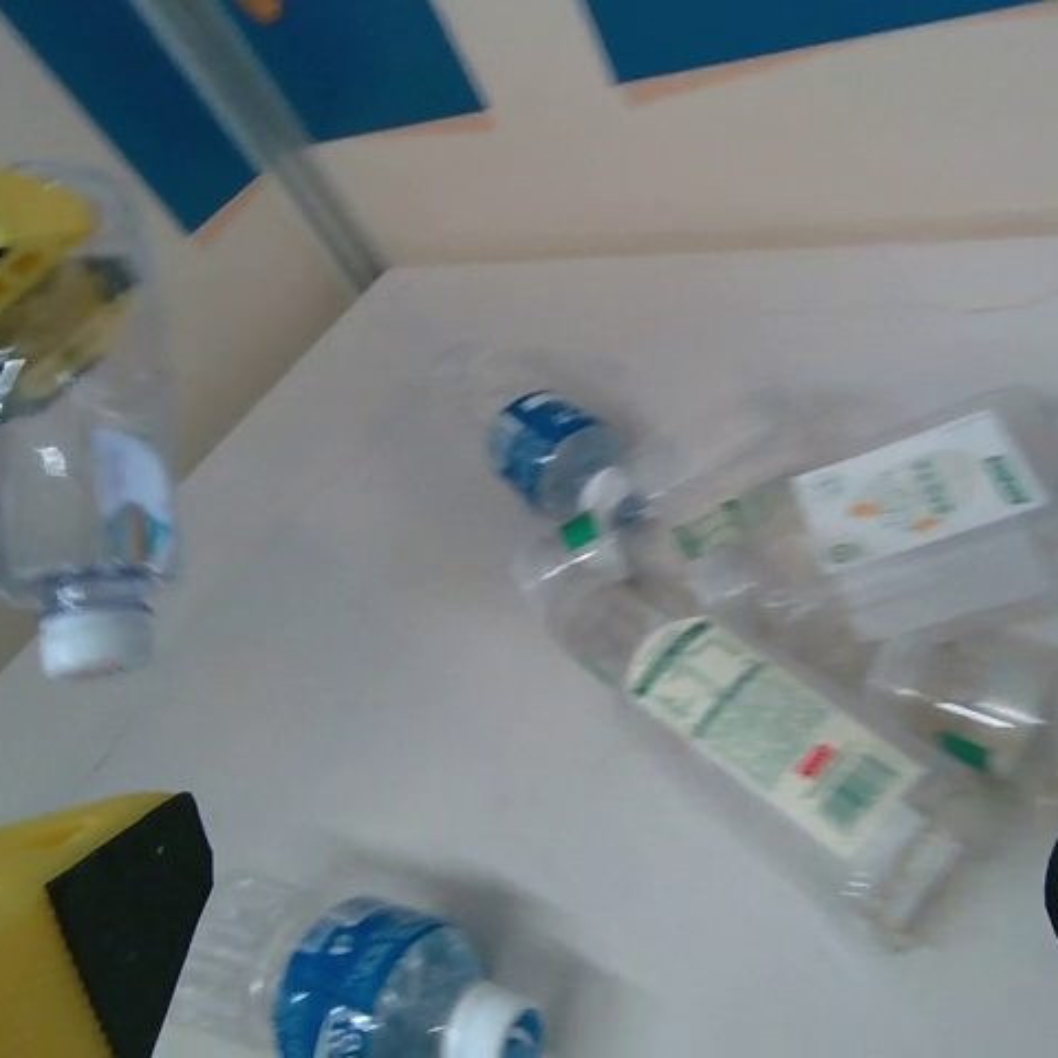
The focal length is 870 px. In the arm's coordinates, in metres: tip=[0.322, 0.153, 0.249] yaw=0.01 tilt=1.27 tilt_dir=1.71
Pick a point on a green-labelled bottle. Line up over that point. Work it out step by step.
Green-labelled bottle: at (763, 739)
Going straight down, the gripper lands: below the picture
Offset right in the picture ≈ -0.020 m
Offset up in the picture ≈ 0.112 m
Picture right, in the arm's axes = (cos(yaw), sin(yaw)) = (cos(0.01), sin(0.01)) = (1.000, 0.010)
Picture up, in the arm's axes = (-sin(yaw), cos(yaw)) = (-0.010, 1.000)
Move = offset right × picture right + offset up × picture up = -0.020 × (1.000, 0.010) + 0.112 × (-0.010, 1.000) = (-0.021, 0.112) m
New position = tip + move = (0.322, 0.153) + (-0.021, 0.112) = (0.301, 0.265) m
Length of the move = √((-0.021)² + 0.112²) = 0.114 m
Lined up before moving (within 0.02 m)? 0.114 ≥ 0.02, so no
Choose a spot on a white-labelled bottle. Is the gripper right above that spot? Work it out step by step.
White-labelled bottle: at (918, 497)
Going straight down, the gripper lands: below the picture
Offset right in the picture ≈ 0.052 m
Offset up in the picture ≈ 0.213 m
Picture right, in the arm's axes = (cos(yaw), sin(yaw)) = (cos(0.01), sin(0.01)) = (1.000, 0.010)
Picture up, in the arm's axes = (-sin(yaw), cos(yaw)) = (-0.010, 1.000)
Move = offset right × picture right + offset up × picture up = 0.052 × (1.000, 0.010) + 0.213 × (-0.010, 1.000) = (0.050, 0.214) m
New position = tip + move = (0.322, 0.153) + (0.050, 0.214) = (0.372, 0.367) m
Length of the move = √(0.050² + 0.214²) = 0.220 m
Lined up (within 0.02 m)? 0.220 ≥ 0.02, so no
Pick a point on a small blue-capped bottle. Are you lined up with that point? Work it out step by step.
Small blue-capped bottle: at (549, 441)
Going straight down, the gripper lands: below the picture
Offset right in the picture ≈ -0.117 m
Offset up in the picture ≈ 0.319 m
Picture right, in the arm's axes = (cos(yaw), sin(yaw)) = (cos(0.01), sin(0.01)) = (1.000, 0.010)
Picture up, in the arm's axes = (-sin(yaw), cos(yaw)) = (-0.010, 1.000)
Move = offset right × picture right + offset up × picture up = -0.117 × (1.000, 0.010) + 0.319 × (-0.010, 1.000) = (-0.120, 0.318) m
New position = tip + move = (0.322, 0.153) + (-0.120, 0.318) = (0.202, 0.471) m
Length of the move = √((-0.120)² + 0.318²) = 0.340 m
Lined up (within 0.02 m)? 0.340 ≥ 0.02, so no
